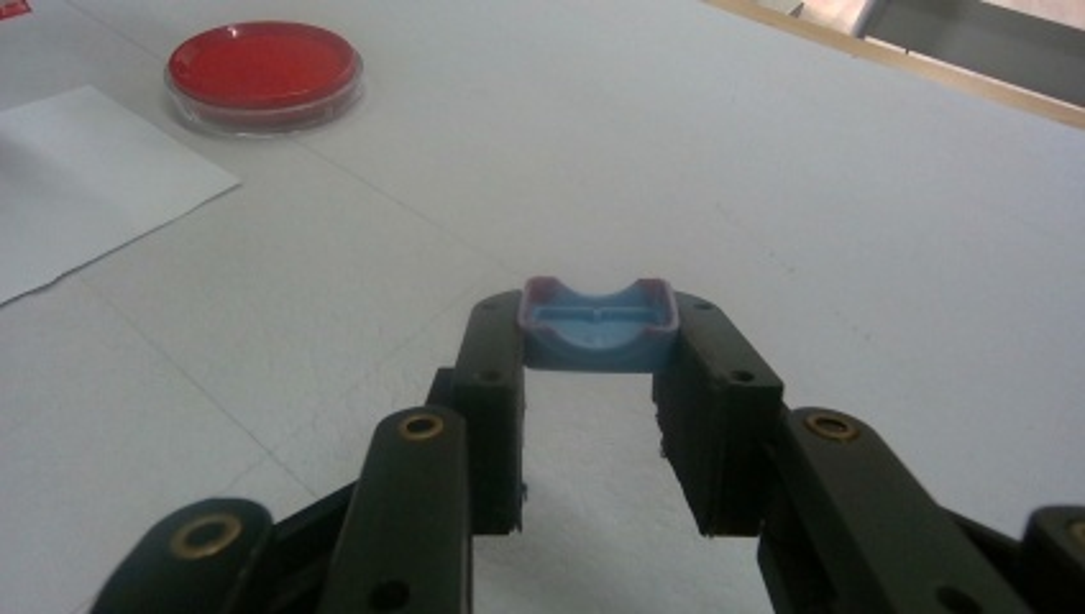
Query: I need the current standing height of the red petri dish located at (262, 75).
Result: 0.015 metres
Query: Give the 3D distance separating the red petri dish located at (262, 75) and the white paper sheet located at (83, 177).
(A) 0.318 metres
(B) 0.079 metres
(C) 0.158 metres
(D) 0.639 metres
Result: B
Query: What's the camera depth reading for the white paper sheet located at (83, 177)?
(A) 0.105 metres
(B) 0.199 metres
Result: B
